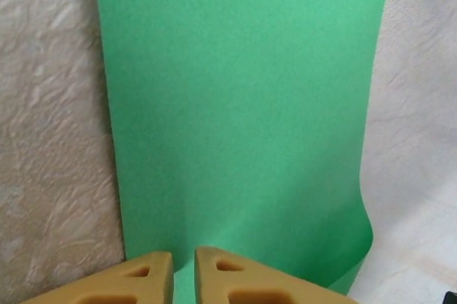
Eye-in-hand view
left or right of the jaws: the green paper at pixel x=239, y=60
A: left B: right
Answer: B
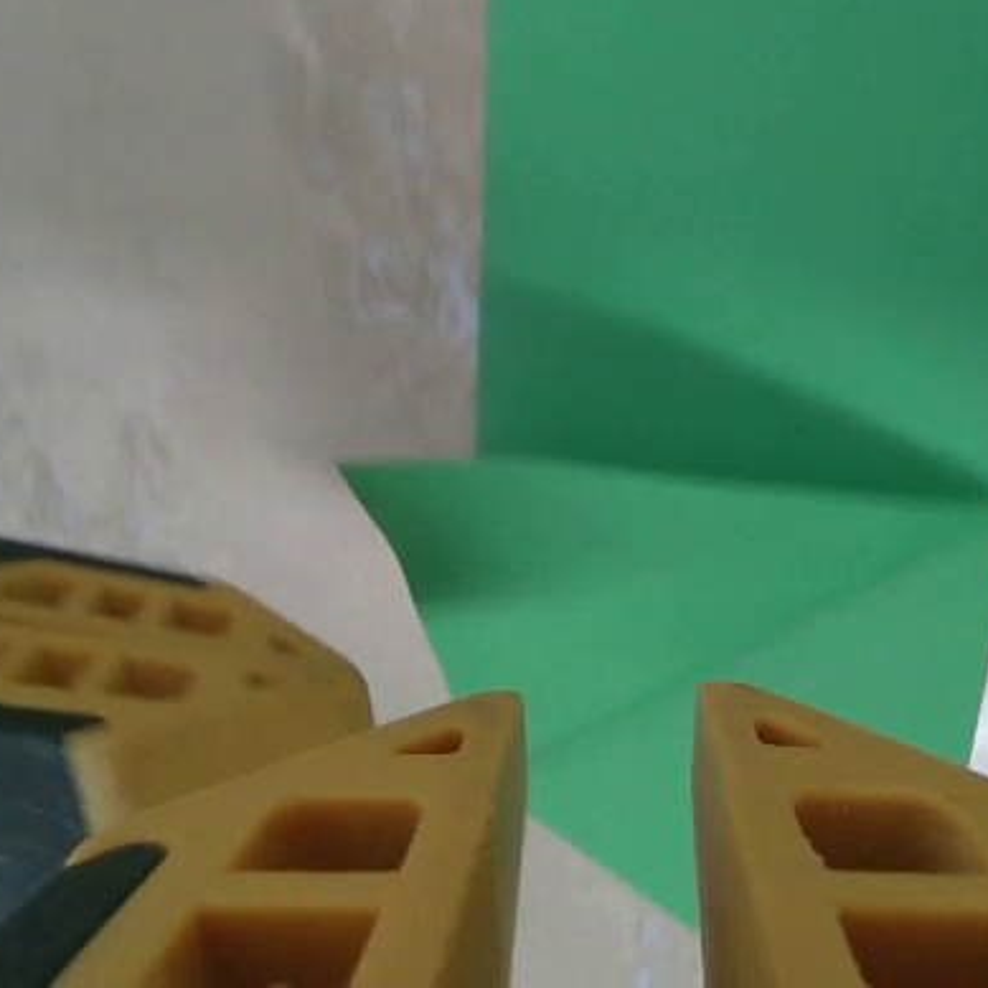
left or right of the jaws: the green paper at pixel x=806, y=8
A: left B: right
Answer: B
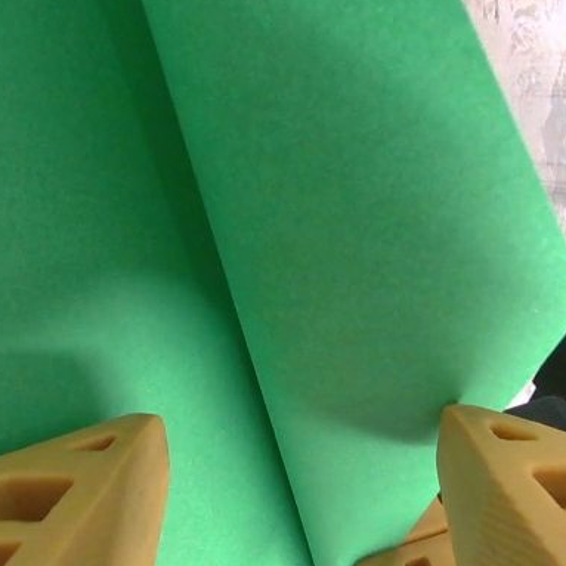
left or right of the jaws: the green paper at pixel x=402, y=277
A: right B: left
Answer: A
